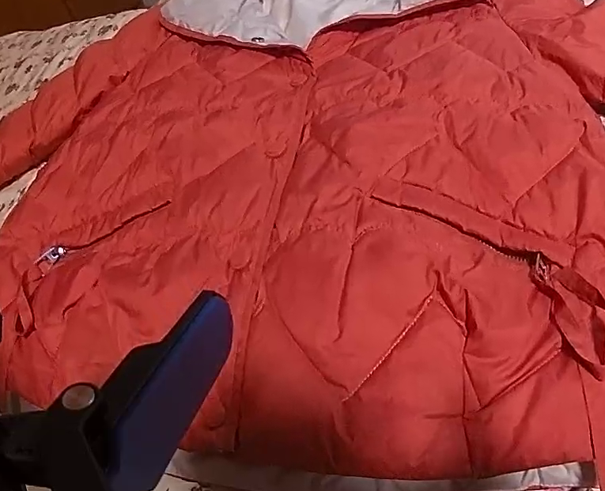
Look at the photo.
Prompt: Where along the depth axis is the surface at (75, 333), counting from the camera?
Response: Seen from the camera, the surface at (75, 333) lies at a depth of 0.310 m.

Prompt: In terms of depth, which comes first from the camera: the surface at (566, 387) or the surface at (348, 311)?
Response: Of the surface at (566, 387) and the surface at (348, 311), nearest the camera position is the surface at (566, 387).

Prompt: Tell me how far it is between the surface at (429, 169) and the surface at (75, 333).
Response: The actual distance between the surface at (429, 169) and the surface at (75, 333) is close to 0.270 m.

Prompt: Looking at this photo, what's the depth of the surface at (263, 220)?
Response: The depth of the surface at (263, 220) is 0.323 m.

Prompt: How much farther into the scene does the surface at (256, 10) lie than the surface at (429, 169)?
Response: The distance from the camera to the surface at (256, 10) exceeds that to the surface at (429, 169) by 0.195 m.

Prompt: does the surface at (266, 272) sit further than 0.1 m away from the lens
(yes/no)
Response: yes

